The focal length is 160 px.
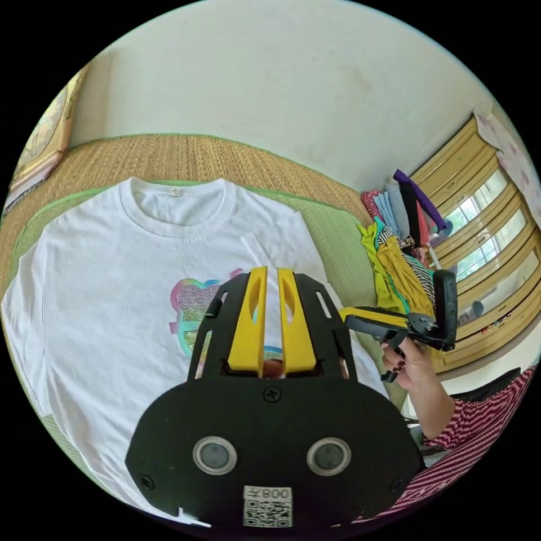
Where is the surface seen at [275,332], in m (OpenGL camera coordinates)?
(0.004, -0.085, -0.230)

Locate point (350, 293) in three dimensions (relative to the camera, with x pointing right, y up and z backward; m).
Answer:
(0.209, -0.047, -0.393)

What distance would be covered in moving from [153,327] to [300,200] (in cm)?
48.9

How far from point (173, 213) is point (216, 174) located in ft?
0.572

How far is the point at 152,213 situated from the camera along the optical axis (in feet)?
0.690

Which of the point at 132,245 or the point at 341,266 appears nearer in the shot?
the point at 132,245

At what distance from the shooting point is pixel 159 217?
0.216 m

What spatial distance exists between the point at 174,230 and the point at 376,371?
53.8cm

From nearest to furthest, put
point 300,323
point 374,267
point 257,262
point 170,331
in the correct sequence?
point 300,323 → point 170,331 → point 257,262 → point 374,267

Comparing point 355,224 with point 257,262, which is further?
point 355,224

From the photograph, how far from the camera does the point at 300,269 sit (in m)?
0.328

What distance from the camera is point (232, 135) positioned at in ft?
1.399

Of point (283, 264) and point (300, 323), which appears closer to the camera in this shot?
point (300, 323)

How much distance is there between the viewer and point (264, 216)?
331 mm

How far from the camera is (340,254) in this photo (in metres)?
0.447

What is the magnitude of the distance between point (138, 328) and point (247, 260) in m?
0.198

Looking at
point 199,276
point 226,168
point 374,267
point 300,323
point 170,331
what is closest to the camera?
point 300,323

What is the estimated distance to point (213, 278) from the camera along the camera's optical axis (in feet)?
0.741

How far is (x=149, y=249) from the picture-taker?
7.52 inches

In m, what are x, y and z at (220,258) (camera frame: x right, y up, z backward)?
(-0.086, 0.028, -0.246)

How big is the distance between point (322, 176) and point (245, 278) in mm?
863

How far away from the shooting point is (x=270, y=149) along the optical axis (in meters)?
0.530

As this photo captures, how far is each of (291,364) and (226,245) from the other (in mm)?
237
